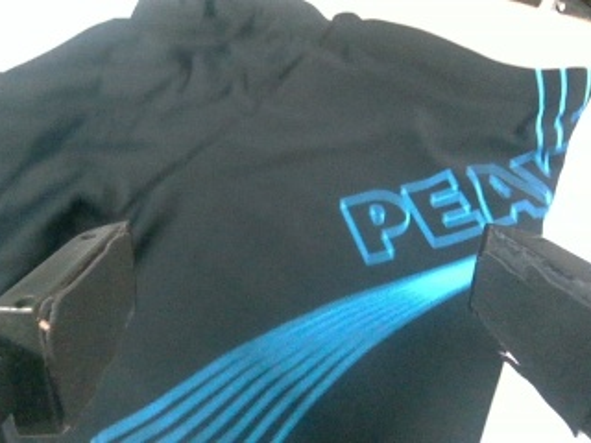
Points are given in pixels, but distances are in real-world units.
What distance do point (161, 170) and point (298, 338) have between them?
0.125 m

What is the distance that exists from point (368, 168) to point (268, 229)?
6.9 centimetres

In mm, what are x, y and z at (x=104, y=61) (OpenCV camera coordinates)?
(-149, -124, 299)

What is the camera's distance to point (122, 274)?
0.087 meters

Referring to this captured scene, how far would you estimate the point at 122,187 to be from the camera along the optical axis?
0.720ft

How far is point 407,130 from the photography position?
249 mm

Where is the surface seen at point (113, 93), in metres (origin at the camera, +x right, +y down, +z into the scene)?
(-0.127, -0.090, 0.269)

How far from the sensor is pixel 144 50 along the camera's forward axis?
30.6cm

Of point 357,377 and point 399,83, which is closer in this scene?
point 357,377

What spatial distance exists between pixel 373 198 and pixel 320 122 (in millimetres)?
63

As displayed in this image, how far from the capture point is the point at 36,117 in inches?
10.04

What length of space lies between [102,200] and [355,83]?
17.4 centimetres

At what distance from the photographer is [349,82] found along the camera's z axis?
10.58 inches

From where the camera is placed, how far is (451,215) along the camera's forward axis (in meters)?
0.216

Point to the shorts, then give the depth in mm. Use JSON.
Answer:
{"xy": [259, 167], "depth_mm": 232}

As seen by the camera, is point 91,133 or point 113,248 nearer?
point 113,248

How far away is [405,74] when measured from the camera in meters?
0.270

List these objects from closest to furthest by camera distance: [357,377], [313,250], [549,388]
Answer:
[549,388], [357,377], [313,250]
